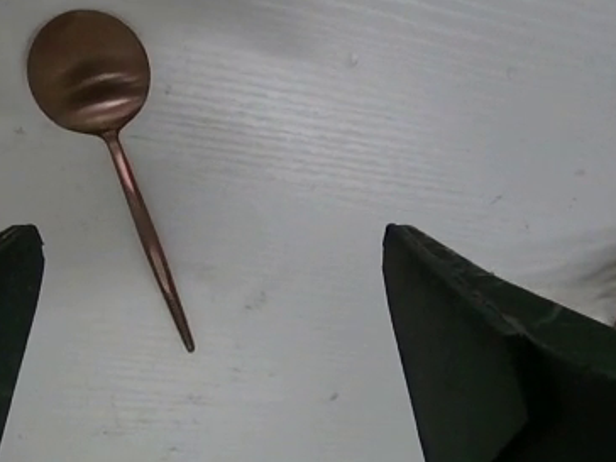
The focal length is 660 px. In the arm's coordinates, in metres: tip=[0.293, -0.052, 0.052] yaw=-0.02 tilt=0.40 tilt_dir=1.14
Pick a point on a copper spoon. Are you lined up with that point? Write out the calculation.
Copper spoon: at (87, 65)
Where the gripper would land: (187, 149)
Offset right in the image ≈ -0.024 m
Offset up in the image ≈ 0.029 m
Image right, in the arm's axes = (cos(yaw), sin(yaw)) = (cos(-0.02), sin(-0.02)) = (1.000, -0.020)
Image up, in the arm's axes = (-sin(yaw), cos(yaw)) = (0.020, 1.000)
Move = offset right × image right + offset up × image up = -0.024 × (1.000, -0.020) + 0.029 × (0.020, 1.000) = (-0.023, 0.029) m
New position = tip + move = (0.293, -0.052) + (-0.023, 0.029) = (0.270, -0.023) m
Length of the move = √((-0.023)² + 0.029²) = 0.037 m
Lined up (within 0.02 m)? 0.037 ≥ 0.02, so no
